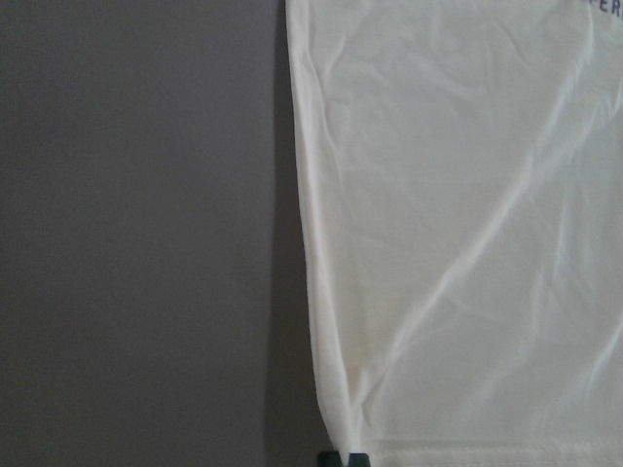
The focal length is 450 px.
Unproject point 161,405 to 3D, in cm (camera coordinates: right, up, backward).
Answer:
(-5.8, -6.5, -17.3)

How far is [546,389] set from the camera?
0.20 m

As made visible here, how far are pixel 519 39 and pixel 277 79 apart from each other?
0.397ft

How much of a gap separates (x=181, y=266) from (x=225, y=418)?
62mm

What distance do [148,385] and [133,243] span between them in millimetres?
55

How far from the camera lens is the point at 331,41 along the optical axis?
7.89 inches

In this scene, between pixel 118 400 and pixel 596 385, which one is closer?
pixel 118 400

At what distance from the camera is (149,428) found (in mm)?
171

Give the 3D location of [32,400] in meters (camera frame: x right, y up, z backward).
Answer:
(-0.102, -0.060, -0.164)

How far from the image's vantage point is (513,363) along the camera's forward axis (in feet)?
0.67

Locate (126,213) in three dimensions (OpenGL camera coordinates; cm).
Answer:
(-7.4, 0.9, -17.9)

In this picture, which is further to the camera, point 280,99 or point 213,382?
point 280,99

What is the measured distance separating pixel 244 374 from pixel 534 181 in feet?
0.52

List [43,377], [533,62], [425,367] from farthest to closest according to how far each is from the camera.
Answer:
[533,62] > [425,367] > [43,377]

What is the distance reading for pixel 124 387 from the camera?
17.1 cm

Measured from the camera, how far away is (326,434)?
183 millimetres

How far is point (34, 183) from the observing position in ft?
0.57

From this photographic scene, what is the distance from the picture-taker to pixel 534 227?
0.700 ft

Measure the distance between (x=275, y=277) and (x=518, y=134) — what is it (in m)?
0.13

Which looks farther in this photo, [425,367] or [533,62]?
[533,62]

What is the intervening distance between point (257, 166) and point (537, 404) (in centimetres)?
16.3

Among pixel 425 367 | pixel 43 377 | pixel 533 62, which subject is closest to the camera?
pixel 43 377

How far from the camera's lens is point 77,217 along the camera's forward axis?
0.17 metres
